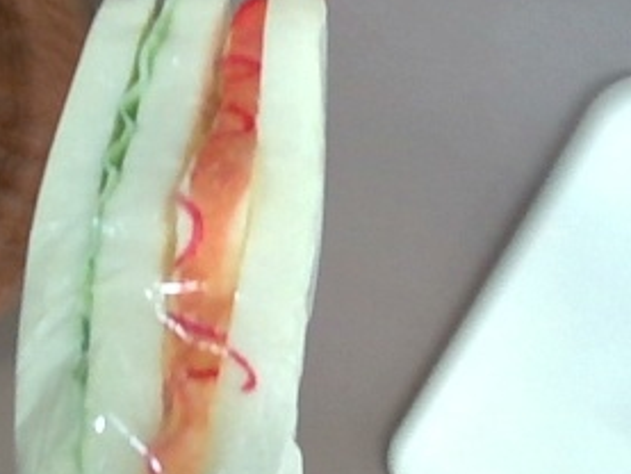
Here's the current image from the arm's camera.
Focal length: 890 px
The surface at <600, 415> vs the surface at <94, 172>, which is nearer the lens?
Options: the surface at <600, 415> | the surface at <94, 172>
the surface at <94, 172>
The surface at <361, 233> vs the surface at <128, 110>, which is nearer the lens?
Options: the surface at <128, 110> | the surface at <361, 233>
the surface at <128, 110>
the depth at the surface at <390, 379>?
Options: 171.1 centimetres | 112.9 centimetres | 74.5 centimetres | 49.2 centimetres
49.2 centimetres
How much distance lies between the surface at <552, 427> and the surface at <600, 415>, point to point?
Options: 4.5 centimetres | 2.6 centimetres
2.6 centimetres
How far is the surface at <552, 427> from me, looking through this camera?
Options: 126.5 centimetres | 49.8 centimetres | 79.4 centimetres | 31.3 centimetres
49.8 centimetres
